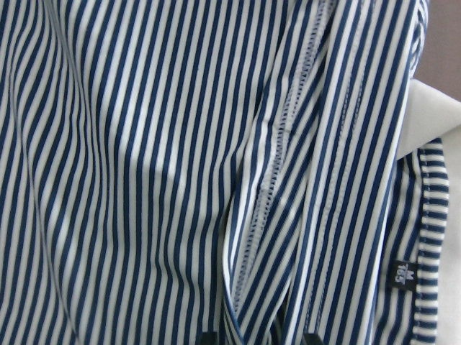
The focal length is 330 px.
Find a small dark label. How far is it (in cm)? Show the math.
Location: (402, 276)
Edges: (401, 289), (405, 262)
Size in pixels = sqrt((405 - 401)**2 + (289 - 262)**2) = 27 px
Actual size ~ 1.3 cm
Distance = focal length * actual size / size in pixels = 330 * 1.3 / 27 = 15.9 cm
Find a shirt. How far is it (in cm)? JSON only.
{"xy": [204, 181], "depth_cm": 16.9}
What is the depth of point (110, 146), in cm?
16.6
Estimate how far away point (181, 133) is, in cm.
17.4
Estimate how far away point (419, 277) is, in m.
0.164
